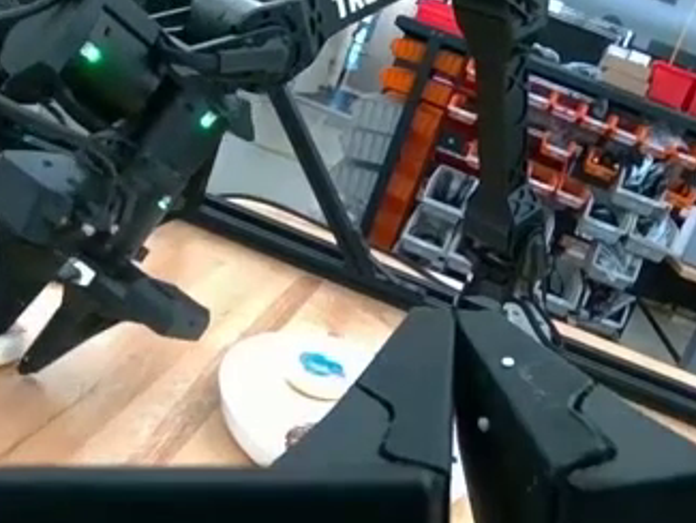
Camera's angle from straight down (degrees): 72
